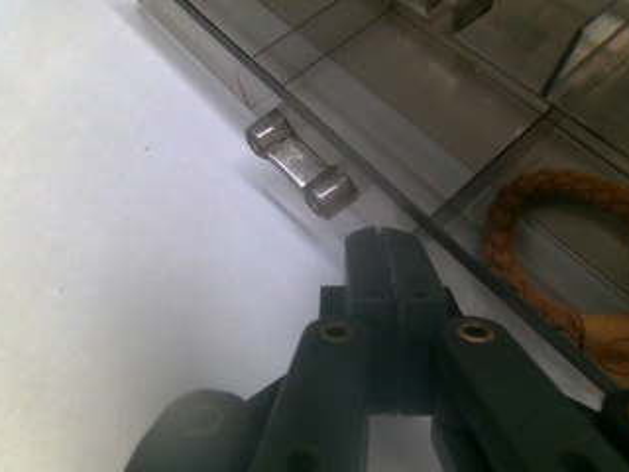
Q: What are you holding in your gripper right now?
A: Nothing
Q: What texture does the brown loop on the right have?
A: Braided, like a woven cord
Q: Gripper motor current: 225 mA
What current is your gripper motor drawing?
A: 225 mA
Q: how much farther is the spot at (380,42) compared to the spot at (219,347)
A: around 2.7 centimeters
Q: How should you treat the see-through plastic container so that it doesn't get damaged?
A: Move it gently and avoid knocking or scraping it, since clear plastic can scratch or crack.
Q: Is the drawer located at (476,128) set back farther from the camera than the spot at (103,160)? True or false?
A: false
